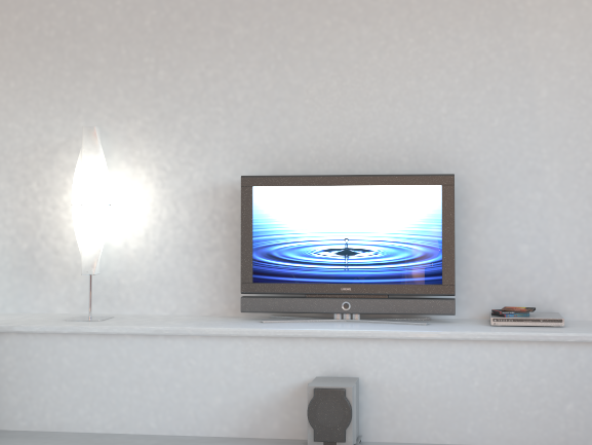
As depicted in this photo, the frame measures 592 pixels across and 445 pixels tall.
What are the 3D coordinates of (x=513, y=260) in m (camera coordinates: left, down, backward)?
(-1.39, 0.24, -5.76)

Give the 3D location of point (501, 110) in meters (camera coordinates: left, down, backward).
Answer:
(-1.32, -0.72, -5.76)

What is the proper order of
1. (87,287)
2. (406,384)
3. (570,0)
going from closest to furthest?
(406,384) → (570,0) → (87,287)

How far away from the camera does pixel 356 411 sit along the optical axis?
520cm

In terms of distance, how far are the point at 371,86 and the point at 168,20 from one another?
4.81 ft

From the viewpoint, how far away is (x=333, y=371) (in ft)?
17.6

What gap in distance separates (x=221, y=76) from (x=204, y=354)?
1.86 m

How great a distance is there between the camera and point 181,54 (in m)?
6.16

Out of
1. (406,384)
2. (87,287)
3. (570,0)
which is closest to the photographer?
(406,384)

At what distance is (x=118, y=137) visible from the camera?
6253 mm

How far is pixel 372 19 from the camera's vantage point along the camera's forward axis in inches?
233

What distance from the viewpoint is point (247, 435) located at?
216 inches

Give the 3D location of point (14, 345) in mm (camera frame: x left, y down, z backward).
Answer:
(1729, 756, -5758)

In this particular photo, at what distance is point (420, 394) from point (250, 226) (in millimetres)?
1498

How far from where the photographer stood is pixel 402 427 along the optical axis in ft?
17.4

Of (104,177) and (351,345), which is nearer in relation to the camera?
(351,345)

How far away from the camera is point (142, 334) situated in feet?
18.2

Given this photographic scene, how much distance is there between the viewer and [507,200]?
5.76 m

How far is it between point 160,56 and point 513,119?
2.40m

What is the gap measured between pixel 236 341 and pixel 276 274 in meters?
0.54

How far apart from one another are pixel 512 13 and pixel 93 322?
10.8 ft

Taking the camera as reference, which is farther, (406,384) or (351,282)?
(351,282)

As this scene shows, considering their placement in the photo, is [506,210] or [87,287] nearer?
[506,210]
